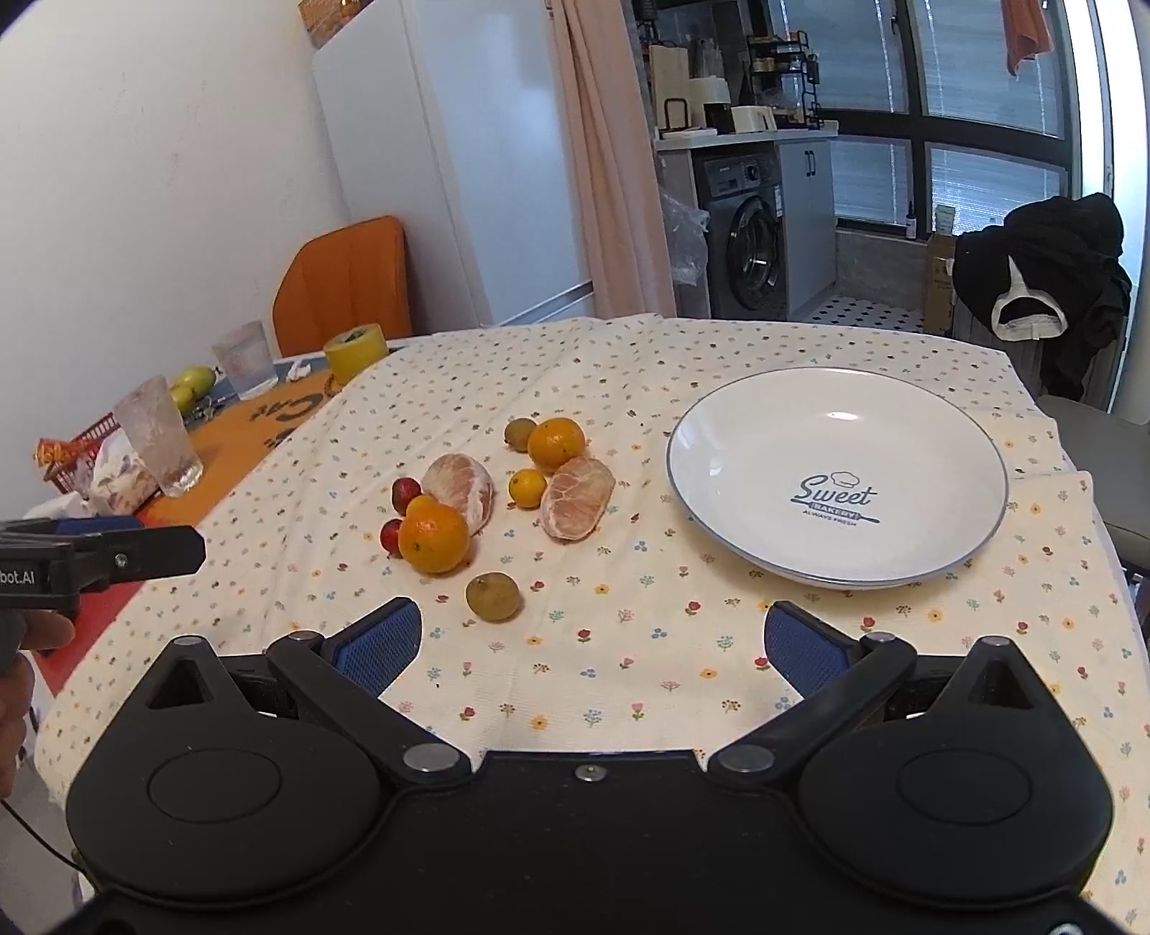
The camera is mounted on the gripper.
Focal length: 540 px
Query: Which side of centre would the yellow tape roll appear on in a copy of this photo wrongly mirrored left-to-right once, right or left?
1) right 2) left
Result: 1)
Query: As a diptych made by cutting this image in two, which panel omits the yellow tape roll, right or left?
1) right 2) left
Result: 1)
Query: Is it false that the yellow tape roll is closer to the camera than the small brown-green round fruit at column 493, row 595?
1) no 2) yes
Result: 2)
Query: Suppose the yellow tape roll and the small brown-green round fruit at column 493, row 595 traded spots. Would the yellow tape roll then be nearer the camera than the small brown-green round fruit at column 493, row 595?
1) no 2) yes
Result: 2)
